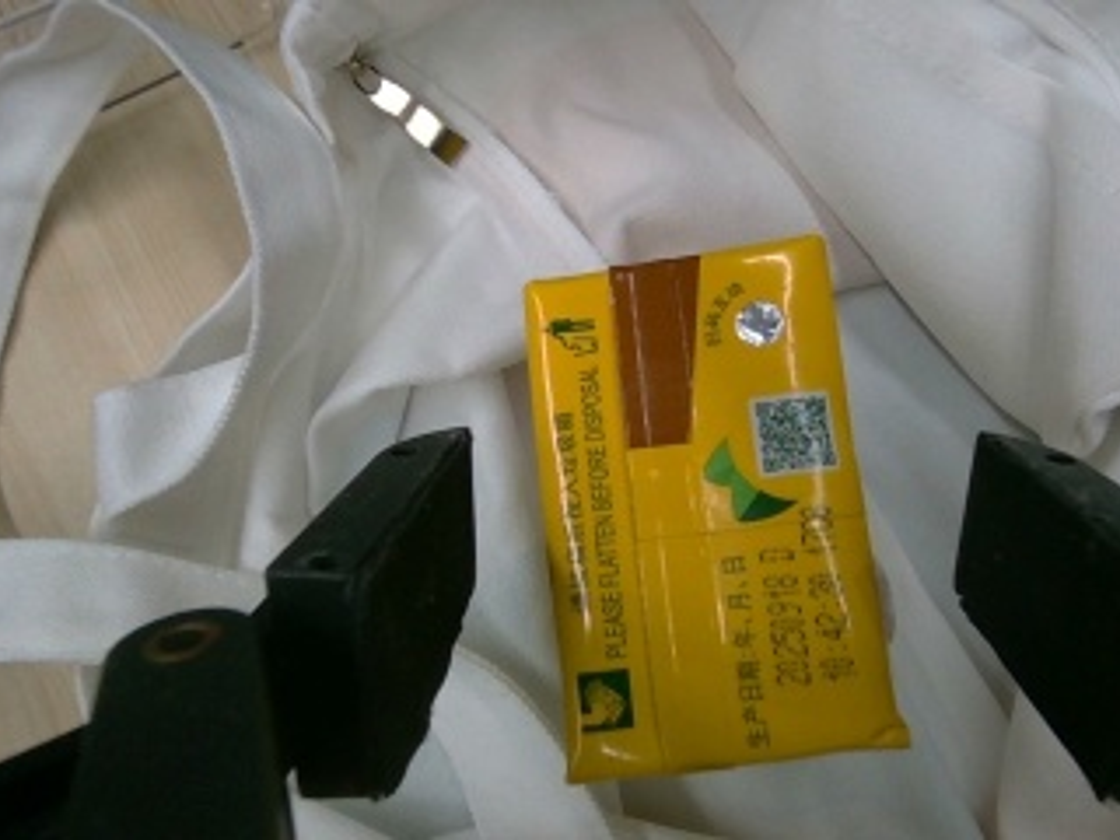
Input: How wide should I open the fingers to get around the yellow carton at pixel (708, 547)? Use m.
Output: 0.038 m.
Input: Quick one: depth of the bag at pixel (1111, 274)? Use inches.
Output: 6.2 in.
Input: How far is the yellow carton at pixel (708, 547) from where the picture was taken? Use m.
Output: 0.091 m.
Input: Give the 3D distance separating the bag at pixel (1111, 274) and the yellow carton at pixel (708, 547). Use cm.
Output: 12.0 cm.
